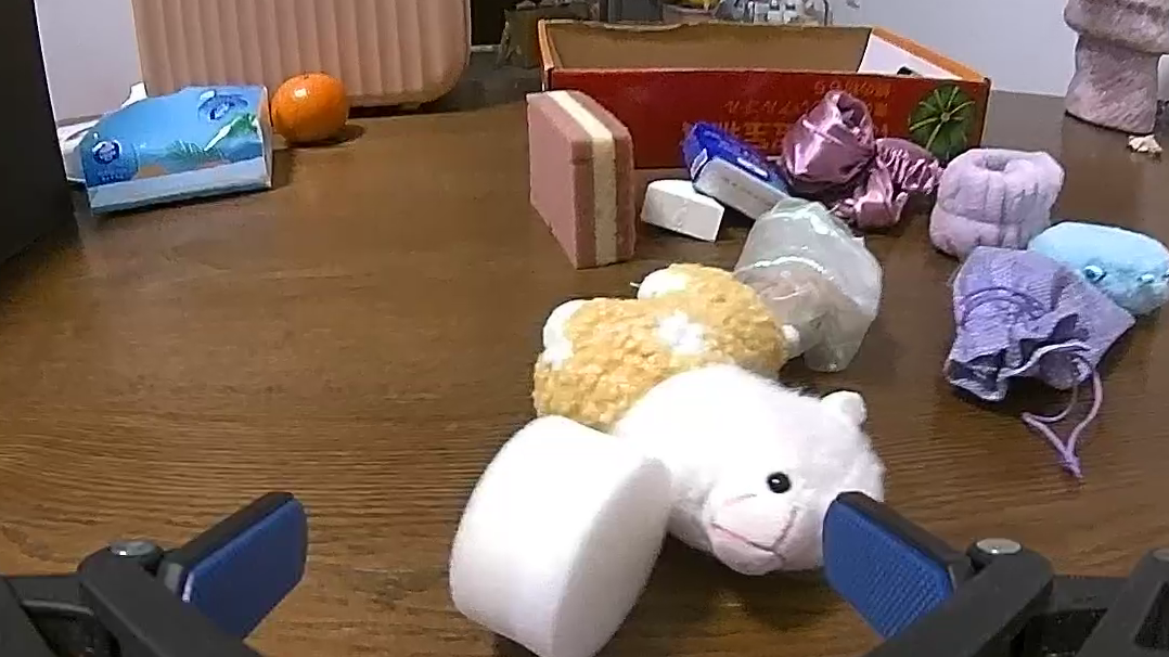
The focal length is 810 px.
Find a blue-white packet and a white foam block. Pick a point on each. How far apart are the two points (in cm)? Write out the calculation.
Blue-white packet: at (735, 167), depth ~ 43.9 cm
White foam block: at (556, 546), depth ~ 17.5 cm
Difference in the image plane ~ 16.0 cm
Depth difference = 43.9 - 17.5 = 26.4 cm
Distance = sqrt(difference in the image plane**2 + depth difference**2) = sqrt(16.0**2 + 26.4**2) = 30.9 cm
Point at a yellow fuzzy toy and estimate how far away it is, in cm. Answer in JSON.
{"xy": [659, 357], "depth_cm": 23.9}
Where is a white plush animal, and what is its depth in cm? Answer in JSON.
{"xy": [746, 471], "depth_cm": 20.8}
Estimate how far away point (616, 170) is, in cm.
39.4
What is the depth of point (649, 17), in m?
3.130
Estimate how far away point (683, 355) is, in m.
0.241
